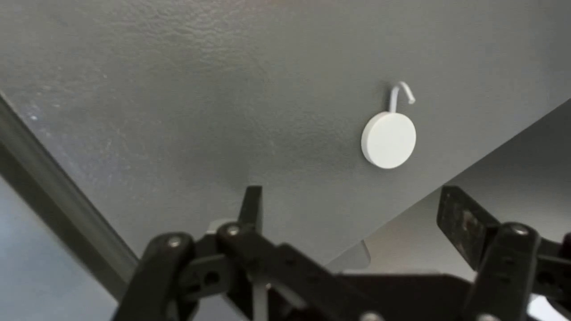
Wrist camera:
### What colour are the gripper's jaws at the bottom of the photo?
Black

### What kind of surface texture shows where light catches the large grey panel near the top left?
Fine, leathery, pebbled texture

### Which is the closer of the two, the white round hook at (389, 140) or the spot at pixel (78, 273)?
spot at pixel (78, 273)

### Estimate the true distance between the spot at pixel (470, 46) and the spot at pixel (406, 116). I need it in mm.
58

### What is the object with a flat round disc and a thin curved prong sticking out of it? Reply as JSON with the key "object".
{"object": "hook"}

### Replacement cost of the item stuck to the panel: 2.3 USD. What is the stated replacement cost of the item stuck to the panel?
2.3 USD

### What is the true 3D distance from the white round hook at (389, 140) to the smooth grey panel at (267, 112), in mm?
74

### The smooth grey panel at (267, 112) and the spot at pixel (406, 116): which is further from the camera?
spot at pixel (406, 116)

